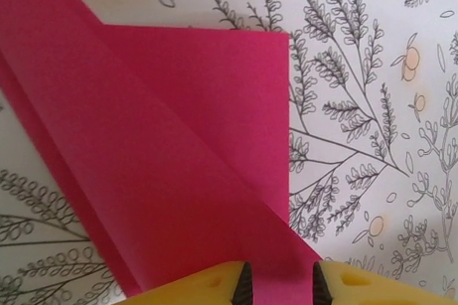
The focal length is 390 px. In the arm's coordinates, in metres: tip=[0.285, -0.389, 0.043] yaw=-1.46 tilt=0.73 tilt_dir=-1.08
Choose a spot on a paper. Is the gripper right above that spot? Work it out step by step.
Paper: pixel (178, 214)
Where the gripper would land: (263, 264)
Offset right in the picture ≈ -0.019 m
Offset up in the picture ≈ 0.018 m
Picture right, in the arm's axes = (cos(yaw), sin(yaw)) = (cos(-1.46), sin(-1.46)) = (0.111, -0.994)
Picture up, in the arm's axes = (-sin(yaw), cos(yaw)) = (0.994, 0.111)
Move = offset right × picture right + offset up × picture up = -0.019 × (0.111, -0.994) + 0.018 × (0.994, 0.111) = (0.016, 0.021) m
Goal = tip + move = (0.285, -0.389) + (0.016, 0.021) = (0.301, -0.368) m
Length of the move = √(0.016² + 0.021²) = 0.026 m
Lined up (within 0.02 m)? 0.026 ≥ 0.02, so no
